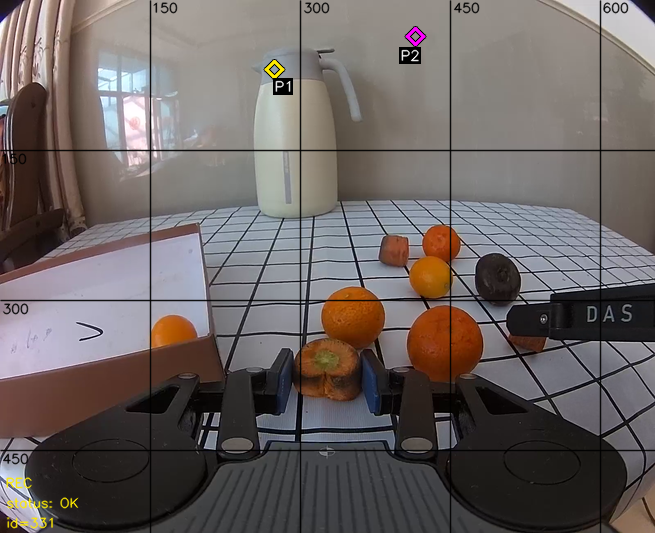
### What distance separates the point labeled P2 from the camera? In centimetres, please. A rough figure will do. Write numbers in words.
forty-three centimetres

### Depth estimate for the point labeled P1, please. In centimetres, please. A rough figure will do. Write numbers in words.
thirty-seven centimetres

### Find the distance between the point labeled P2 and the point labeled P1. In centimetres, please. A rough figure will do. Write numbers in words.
thirty centimetres

